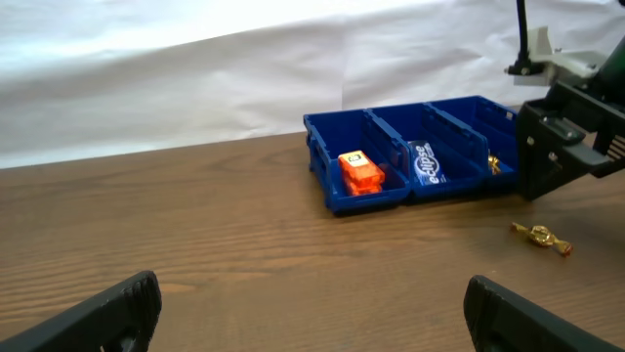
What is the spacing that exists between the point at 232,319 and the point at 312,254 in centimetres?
10.5

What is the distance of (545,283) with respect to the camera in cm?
29.6

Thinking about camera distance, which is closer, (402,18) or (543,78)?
(543,78)

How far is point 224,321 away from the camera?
0.916 feet

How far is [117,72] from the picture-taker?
51.8 cm

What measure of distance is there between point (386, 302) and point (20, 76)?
0.63 meters

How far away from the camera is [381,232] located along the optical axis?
36.9 centimetres

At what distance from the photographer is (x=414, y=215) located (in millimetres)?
392

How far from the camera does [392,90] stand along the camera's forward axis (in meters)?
0.62

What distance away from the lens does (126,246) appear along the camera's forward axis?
0.37 m

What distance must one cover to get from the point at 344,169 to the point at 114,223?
0.31 m

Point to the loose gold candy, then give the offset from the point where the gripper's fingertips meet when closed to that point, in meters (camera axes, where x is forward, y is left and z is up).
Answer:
(540, 235), offset (0.238, -0.250, -0.026)

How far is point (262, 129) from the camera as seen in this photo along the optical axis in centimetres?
61.5

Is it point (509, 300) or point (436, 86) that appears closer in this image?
point (509, 300)

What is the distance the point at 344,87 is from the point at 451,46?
8.67 inches

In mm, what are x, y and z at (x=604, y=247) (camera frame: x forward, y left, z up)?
(330, -314, -75)

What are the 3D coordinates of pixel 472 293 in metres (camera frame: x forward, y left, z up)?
(0.088, -0.046, -0.033)

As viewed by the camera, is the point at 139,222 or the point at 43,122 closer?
the point at 139,222
